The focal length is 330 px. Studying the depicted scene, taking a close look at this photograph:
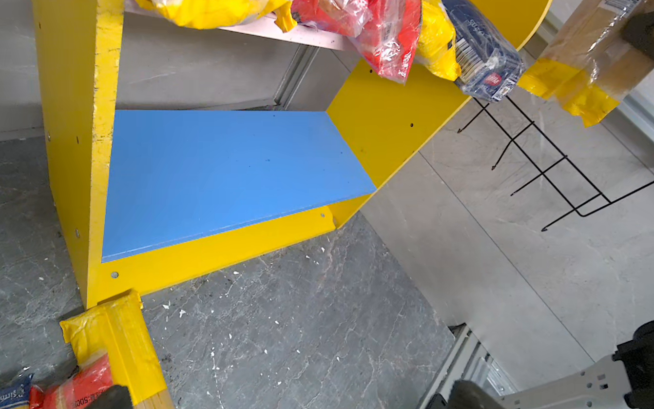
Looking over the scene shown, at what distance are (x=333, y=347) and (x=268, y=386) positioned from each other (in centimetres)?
14.2

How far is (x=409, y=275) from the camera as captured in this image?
87.3 cm

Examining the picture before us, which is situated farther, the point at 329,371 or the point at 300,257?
the point at 300,257

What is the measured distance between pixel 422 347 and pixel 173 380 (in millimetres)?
500

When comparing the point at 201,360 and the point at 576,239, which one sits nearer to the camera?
the point at 201,360

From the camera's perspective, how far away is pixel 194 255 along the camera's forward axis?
1.678ft

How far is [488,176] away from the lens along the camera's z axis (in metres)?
0.70

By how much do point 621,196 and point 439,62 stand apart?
46.3 centimetres

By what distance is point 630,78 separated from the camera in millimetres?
309

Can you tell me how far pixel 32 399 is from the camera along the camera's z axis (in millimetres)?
307

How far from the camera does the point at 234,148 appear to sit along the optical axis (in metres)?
0.50

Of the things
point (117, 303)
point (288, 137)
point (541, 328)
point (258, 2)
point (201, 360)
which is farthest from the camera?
point (541, 328)

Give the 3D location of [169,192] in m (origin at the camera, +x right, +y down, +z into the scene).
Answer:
(-0.201, -0.014, 0.394)

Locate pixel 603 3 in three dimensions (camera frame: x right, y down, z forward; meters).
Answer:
(0.230, -0.158, 0.309)

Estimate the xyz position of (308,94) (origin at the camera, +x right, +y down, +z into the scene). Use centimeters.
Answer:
(-5.8, -27.9, 90.5)

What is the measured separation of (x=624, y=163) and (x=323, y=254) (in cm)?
51.5

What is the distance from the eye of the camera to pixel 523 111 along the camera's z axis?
0.64 m

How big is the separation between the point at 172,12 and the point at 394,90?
51.5cm

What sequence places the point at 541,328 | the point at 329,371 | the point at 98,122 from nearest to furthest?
the point at 98,122 → the point at 329,371 → the point at 541,328

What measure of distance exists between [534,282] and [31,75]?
0.95 meters

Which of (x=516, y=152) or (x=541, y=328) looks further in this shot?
(x=541, y=328)

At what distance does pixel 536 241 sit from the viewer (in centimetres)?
68.2

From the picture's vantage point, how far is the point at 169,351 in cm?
42.3
